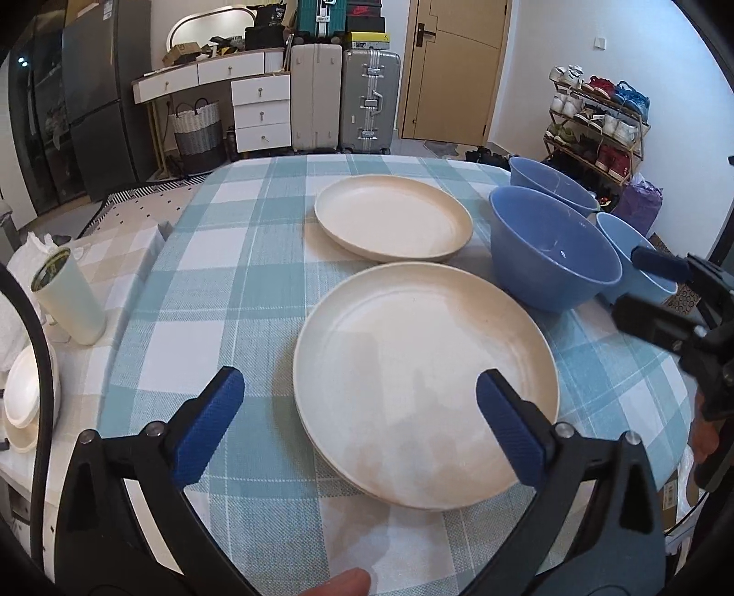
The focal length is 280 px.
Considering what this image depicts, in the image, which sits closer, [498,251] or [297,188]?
[498,251]

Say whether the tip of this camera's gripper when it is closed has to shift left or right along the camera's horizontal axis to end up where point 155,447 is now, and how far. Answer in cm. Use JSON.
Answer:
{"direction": "left", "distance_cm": 5.8}

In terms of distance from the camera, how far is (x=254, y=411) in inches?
8.34

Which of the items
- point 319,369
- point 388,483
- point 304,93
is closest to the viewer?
point 388,483

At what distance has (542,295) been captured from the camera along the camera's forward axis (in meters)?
0.264

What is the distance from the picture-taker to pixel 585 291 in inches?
8.95

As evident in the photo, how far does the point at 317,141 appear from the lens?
1.986 metres

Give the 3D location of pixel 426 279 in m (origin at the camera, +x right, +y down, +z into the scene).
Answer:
(0.071, -0.010, 0.297)

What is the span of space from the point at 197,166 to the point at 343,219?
2091 mm

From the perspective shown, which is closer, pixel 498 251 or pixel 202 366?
pixel 202 366

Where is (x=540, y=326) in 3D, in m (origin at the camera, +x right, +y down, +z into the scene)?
(0.226, 0.047, 0.298)

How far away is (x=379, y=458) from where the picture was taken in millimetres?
184

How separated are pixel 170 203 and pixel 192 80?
0.906m

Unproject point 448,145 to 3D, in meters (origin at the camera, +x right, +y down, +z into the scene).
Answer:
(0.957, -1.561, 2.653)

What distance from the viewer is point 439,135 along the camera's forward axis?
2.645 m

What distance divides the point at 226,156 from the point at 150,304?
2235 mm

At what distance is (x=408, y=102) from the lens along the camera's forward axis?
92.81 inches

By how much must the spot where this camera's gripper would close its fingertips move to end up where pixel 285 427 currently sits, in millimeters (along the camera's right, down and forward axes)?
(-61, 79, 75)

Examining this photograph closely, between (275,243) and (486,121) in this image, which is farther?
(486,121)

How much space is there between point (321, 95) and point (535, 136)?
2120mm

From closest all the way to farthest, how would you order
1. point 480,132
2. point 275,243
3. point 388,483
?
point 388,483
point 275,243
point 480,132

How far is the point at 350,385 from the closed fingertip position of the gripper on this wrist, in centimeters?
10.8

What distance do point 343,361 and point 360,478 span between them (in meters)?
0.104

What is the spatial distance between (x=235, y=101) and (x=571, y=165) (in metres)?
2.729

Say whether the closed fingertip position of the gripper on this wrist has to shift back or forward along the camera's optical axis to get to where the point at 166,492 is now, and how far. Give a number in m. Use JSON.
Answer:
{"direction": "back", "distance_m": 0.089}

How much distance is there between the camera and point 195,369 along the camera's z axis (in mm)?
231

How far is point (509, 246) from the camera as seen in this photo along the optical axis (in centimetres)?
26.5
